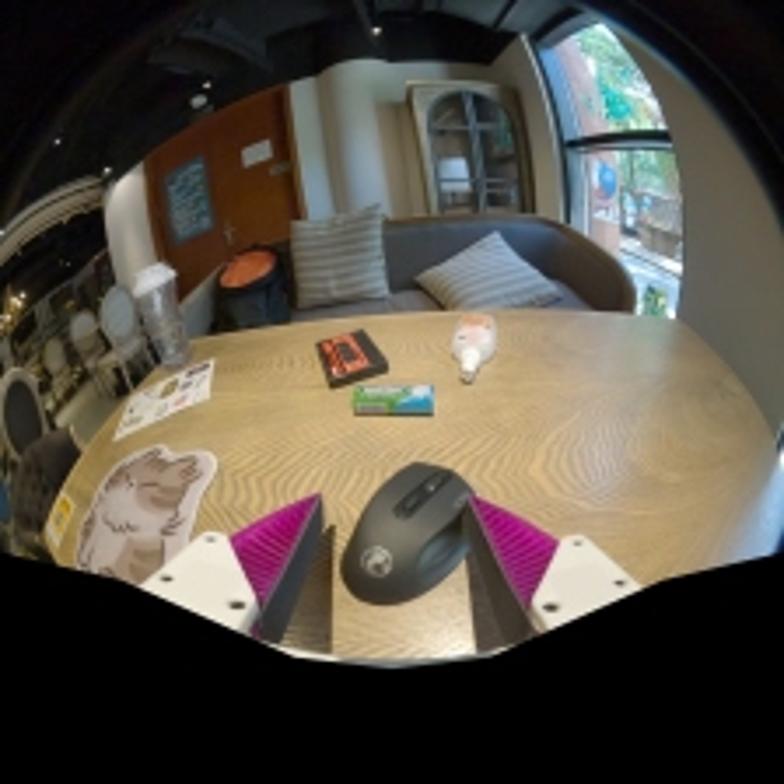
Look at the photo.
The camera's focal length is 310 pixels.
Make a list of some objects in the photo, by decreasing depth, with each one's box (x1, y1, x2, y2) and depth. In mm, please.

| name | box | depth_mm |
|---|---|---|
| striped pillow | [290, 203, 388, 308] | 1237 |
| black backpack | [210, 245, 290, 332] | 1166 |
| striped pillow | [416, 231, 560, 312] | 1083 |
| gray sofa | [182, 217, 637, 340] | 1002 |
| white sticker sheet | [112, 360, 214, 441] | 445 |
| clear plastic cup | [133, 262, 192, 368] | 425 |
| black and red box | [315, 329, 388, 388] | 414 |
| white plastic bottle | [452, 315, 497, 382] | 392 |
| green and blue box | [354, 385, 434, 416] | 327 |

